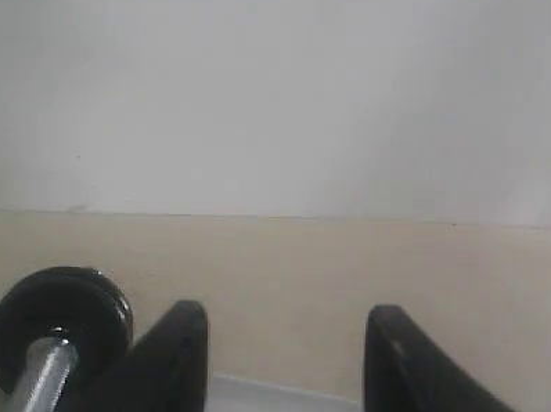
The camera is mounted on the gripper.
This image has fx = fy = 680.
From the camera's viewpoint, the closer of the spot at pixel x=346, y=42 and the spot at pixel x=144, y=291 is the spot at pixel x=144, y=291.
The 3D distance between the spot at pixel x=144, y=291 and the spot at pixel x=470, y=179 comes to 63.1 centimetres.
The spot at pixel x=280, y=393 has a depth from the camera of 56.1 centimetres.
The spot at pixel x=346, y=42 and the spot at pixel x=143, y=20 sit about 26.0 centimetres from each other.
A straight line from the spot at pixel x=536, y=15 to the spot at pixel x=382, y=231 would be 38.3 centimetres long.
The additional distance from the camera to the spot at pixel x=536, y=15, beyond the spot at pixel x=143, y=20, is 28.8 centimetres.
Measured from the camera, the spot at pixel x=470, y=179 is 108.7 centimetres away.
